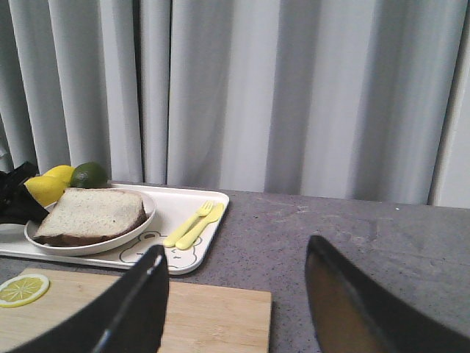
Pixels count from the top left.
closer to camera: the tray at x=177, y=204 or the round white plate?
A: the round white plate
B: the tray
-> A
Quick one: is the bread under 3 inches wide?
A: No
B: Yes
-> A
